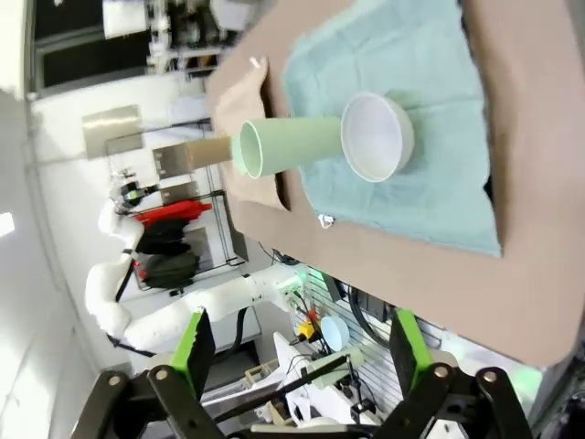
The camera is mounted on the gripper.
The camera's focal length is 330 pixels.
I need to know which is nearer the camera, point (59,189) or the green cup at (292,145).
Looks like the green cup at (292,145).
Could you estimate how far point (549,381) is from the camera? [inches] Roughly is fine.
17 inches, roughly.
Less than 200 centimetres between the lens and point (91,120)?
nope
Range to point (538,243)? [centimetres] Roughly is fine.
Looks like 28 centimetres.
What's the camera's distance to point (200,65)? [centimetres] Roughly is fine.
About 307 centimetres from the camera.
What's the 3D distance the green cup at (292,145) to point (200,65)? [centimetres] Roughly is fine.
They're about 317 centimetres apart.
